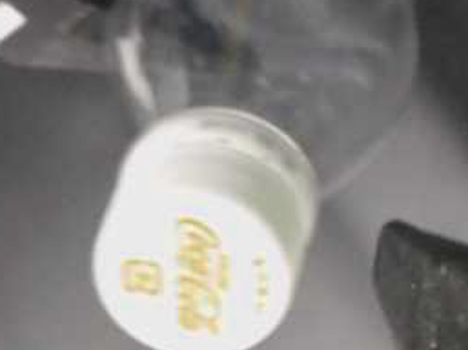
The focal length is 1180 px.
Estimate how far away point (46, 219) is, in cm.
42.2
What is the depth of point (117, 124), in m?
0.398
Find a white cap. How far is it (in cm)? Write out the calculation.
Location: (208, 221)
Edge pixels: (111, 201), (299, 264)
Span in pixels = sqrt((299 - 111)**2 + (264 - 201)**2) = 198 px
Physical span ~ 3.2 cm
Distance = focal length * physical span / span in pixels = 1180 * 3.2 / 198 = 19.1 cm
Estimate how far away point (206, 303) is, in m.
0.184
